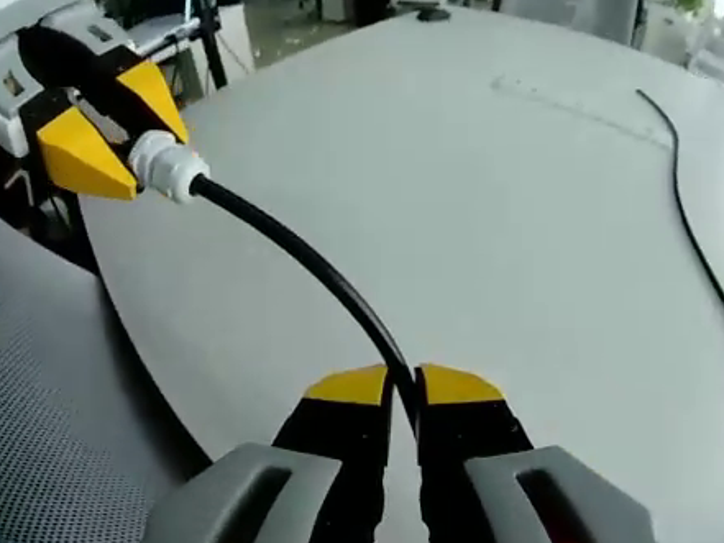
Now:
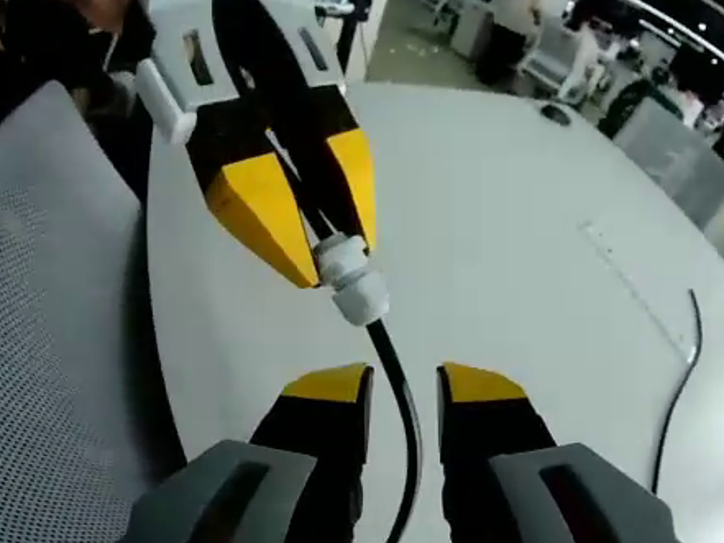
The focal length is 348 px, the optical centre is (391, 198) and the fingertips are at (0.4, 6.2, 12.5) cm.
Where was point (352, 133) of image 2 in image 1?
[139, 66]
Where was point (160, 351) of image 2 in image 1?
[159, 387]
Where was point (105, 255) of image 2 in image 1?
[85, 331]
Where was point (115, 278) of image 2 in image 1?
[102, 345]
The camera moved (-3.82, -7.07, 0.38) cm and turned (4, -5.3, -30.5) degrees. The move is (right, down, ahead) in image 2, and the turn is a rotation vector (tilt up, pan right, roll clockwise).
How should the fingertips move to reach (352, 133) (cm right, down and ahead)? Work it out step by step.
In image 1: (139, 66)
Lens distortion: too large to triangulate
Depth ≈ 13.4 cm
Right of the camera = (x − centre x) × depth / focal length = (352 − 391) × 13.4 / 348 = -1.5 cm
Down from the camera = (y − centre y) × depth / focal length = (133 − 198) × 13.4 / 348 = -2.5 cm
From the fingertips = (right, down, depth) − fingertips = (-1.5, -2.5, 13.4) − (0.4, 6.2, 12.5) = (-1.9, -8.7, 0.9) cm
If I closed now, would that point be between the fingertips? no
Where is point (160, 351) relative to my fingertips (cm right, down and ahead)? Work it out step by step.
In image 1: (159, 387)
Lens distortion: too large to triangulate
Depth ≈ 20.1 cm
Right of the camera ≈ -17.5 cm
Down from the camera ≈ 11.6 cm
From the fingertips = (right, down, depth) − fingertips = (-17.5, 11.6, 20.1) − (0.4, 6.2, 12.5) = (-17.9, 5.4, 7.6) cm
If I closed now, would that point be between the fingertips? no
